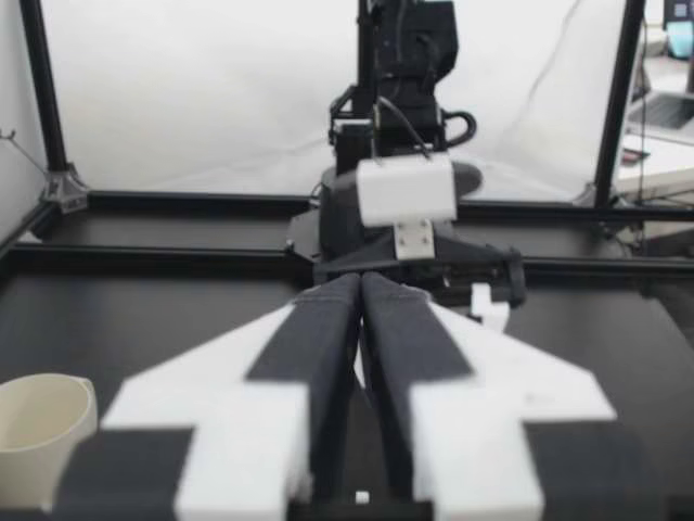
**What depth does the camera see pixel (9, 217) at (centimetres)?**
73.4 centimetres

**Tell me the distance between the camera and pixel (548, 207). Use centimetres.**
86.6 centimetres

**is the camera less than 20 centimetres away from pixel (75, 389)**
Nope

**depth of pixel (639, 166)
Use centimetres.**
104.5 centimetres

**Estimate depth: pixel (33, 316). Use centimetres.**
65.8 centimetres

**What is the distance between the camera and pixel (590, 217) (centimetres)?**
86.9 centimetres

**Depth to pixel (633, 194), please. Use centimetres.**
100.9 centimetres

